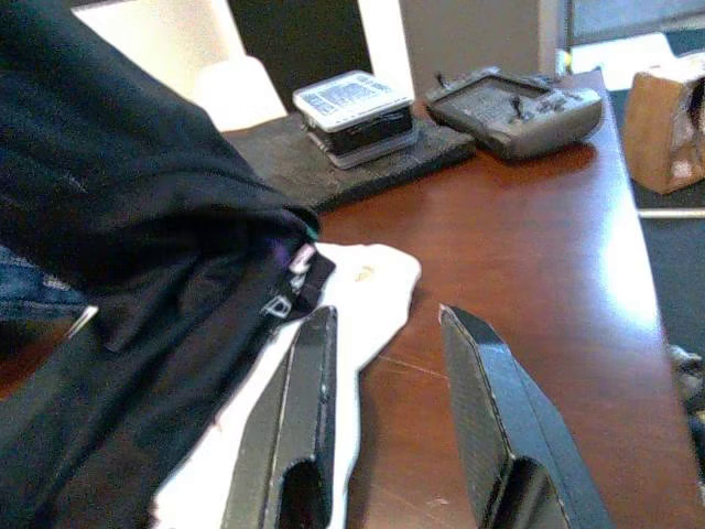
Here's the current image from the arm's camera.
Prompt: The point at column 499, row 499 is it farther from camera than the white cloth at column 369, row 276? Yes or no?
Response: No.

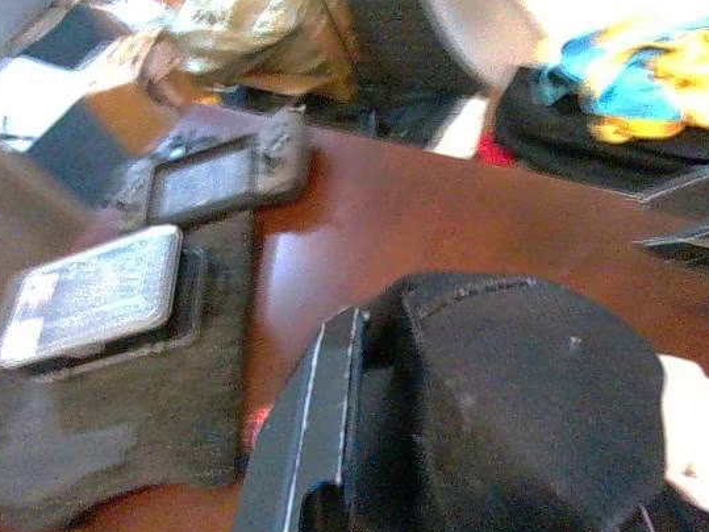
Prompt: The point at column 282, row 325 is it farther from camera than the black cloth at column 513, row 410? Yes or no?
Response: Yes.

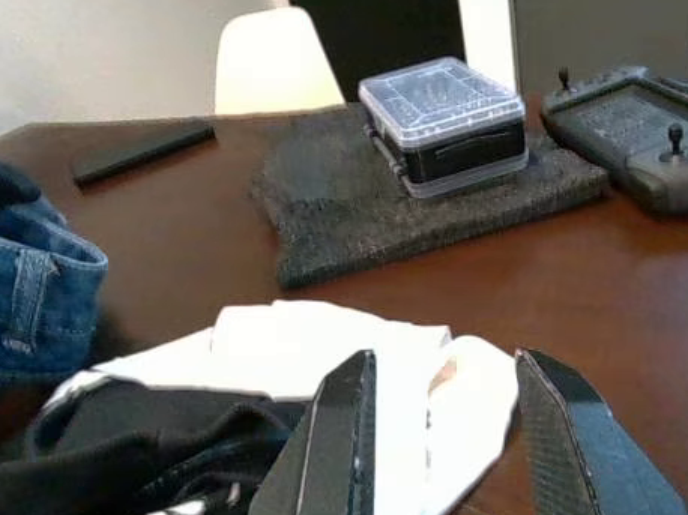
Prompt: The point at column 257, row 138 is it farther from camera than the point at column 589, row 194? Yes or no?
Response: Yes.

